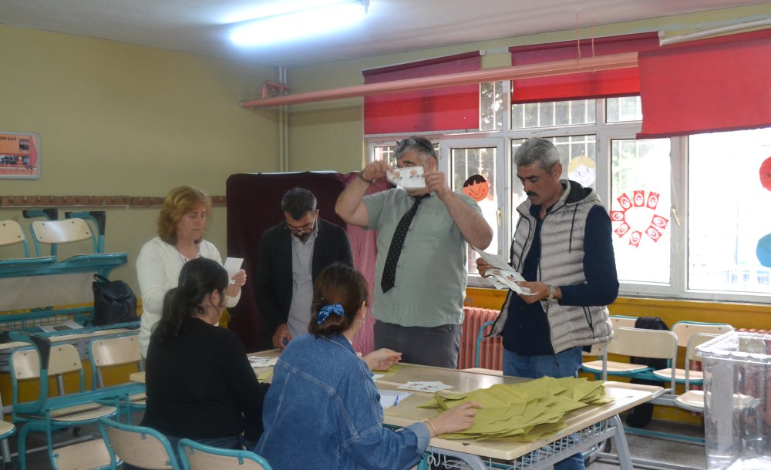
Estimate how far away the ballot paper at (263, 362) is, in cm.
329.9
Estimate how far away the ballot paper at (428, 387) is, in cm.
278.5
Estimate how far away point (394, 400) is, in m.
2.62
